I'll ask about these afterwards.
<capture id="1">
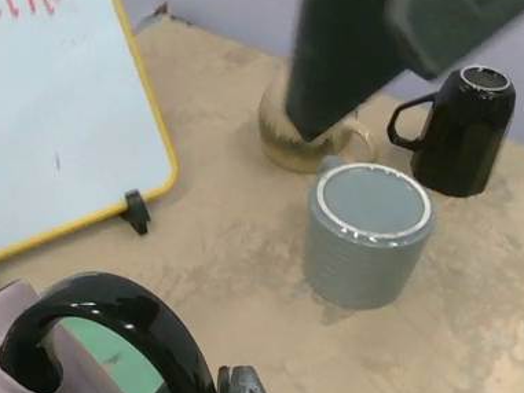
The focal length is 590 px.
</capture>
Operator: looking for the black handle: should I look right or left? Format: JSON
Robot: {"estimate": "left"}
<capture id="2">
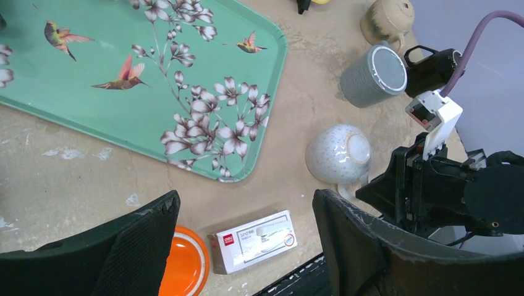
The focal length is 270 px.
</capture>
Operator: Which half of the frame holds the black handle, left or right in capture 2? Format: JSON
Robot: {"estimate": "right"}
